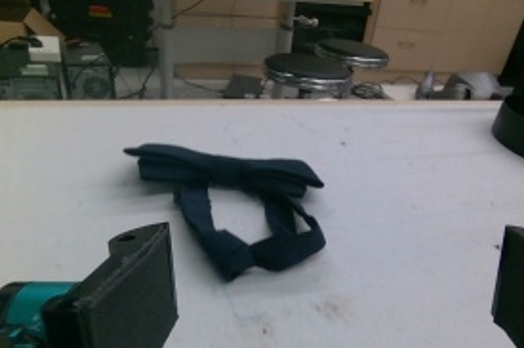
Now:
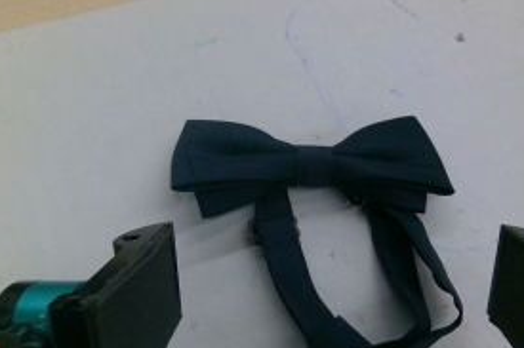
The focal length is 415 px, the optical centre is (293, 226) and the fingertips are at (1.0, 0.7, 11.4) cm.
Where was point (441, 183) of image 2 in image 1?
[315, 179]
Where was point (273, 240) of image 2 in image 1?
[190, 200]
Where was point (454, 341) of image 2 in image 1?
[322, 270]
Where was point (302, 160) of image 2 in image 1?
[218, 159]
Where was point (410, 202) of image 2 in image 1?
[293, 190]
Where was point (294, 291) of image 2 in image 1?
[199, 223]
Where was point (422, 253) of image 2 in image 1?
[297, 210]
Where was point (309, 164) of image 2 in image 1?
[223, 164]
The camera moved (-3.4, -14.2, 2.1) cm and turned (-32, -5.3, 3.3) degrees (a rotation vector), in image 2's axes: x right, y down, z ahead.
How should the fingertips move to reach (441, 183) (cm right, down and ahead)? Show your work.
Same point in image 1: (315, 179)
Lens distortion: small
With the camera's turn undone = (315, 179) rotated by (32, 5.3, -3.3) degrees = (355, -109)
Shift in y = -109 - 183 = -292 px
Pixels from centre = -109 - 226 = -335 px
Depth = (focal length * move down - pixels from centre * move ahead) / shift = (415 * (-14.2) - (-335) * 2.1) / (-292) = (-5893 - (-703.5)) / (-292) = -5189.5 / (-292) = 17.8 cm
Right of the camera = (x - centre x) * depth / focal length = (441 - 293) * 17.8 / 415 = 6.3 cm
Down from the camera = (y - centre y) * depth / focal length = (183 - 226) * 17.8 / 415 = -1.8 cm
From the fingertips = (right, down, depth) - fingertips = (6.3, -1.8, 17.8) - (1.0, 0.7, 11.4) = (5.3, -2.5, 6.4) cm
Would the fingertips close on that exact spot? no
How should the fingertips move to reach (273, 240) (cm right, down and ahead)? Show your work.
Same point in image 1: (190, 200)
Lens distortion: small
With the camera's turn undone = (190, 200) rotated by (32, 5.3, -3.3) degrees = (204, -60)
Shift in y = -60 - 240 = -300 px
Pixels from centre = -60 - 226 = -286 px
Depth = (focal length * move down - pixels from centre * move ahead) / shift = (415 * (-14.2) - (-286) * 2.1) / (-300) = (-5893 - (-600.6)) / (-300) = -5292.4 / (-300) = 17.6 cm
Right of the camera = (x - centre x) * depth / focal length = (273 - 293) * 17.6 / 415 = -0.8 cm
Down from the camera = (y - centre y) * depth / focal length = (240 - 226) * 17.6 / 415 = 0.6 cm
From the fingertips = (right, down, depth) - fingertips = (-0.8, 0.6, 17.6) - (1.0, 0.7, 11.4) = (-1.8, -0.1, 6.2) cm
Would the fingertips close on that exact spot? no
